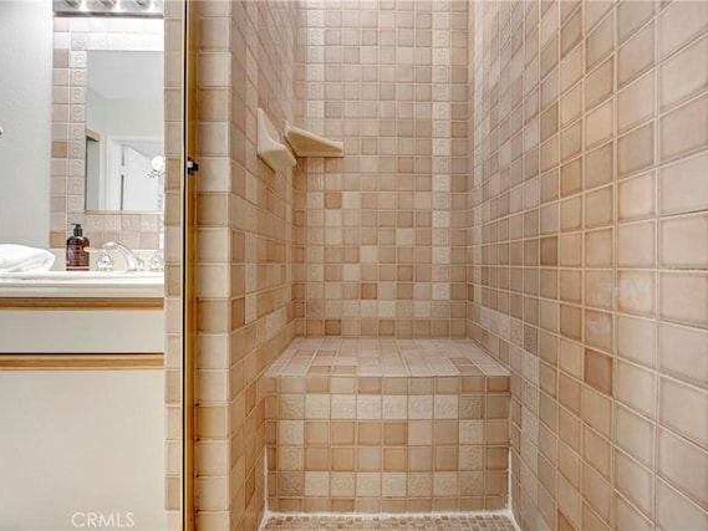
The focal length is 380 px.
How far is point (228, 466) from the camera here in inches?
37.0

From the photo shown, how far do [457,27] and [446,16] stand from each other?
0.08m

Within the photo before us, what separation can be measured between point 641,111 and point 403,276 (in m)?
1.28

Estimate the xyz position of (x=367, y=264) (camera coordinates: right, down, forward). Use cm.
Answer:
(7, -1, 183)

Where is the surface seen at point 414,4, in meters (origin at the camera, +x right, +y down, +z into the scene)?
(0.30, -1.28, 1.84)

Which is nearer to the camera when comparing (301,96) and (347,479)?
(347,479)

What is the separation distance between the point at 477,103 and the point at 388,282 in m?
0.91

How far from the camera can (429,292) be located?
1830 mm

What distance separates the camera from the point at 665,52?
0.57m

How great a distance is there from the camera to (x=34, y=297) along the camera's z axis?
0.99 metres

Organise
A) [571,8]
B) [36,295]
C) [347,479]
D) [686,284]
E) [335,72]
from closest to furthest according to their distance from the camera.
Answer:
[686,284] < [571,8] < [36,295] < [347,479] < [335,72]

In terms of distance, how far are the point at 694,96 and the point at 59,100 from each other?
5.51ft

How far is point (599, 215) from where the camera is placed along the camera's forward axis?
2.40 ft

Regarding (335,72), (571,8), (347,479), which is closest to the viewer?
(571,8)

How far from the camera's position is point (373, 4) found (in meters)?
1.84

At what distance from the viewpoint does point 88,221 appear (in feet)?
4.44

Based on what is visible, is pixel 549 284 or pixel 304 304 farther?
pixel 304 304

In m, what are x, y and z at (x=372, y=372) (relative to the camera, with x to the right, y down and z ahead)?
(0.06, 0.36, 1.25)

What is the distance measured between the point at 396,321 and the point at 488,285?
1.69 ft

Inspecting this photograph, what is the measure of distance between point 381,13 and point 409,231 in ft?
3.53

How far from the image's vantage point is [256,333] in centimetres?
117

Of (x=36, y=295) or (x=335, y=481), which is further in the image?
(x=335, y=481)

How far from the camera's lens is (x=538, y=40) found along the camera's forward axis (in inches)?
40.4
